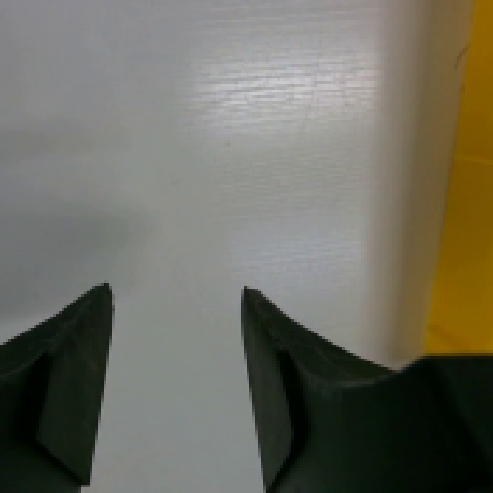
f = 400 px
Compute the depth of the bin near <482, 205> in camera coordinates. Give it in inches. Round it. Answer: 9 in
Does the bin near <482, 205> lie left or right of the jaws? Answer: Right
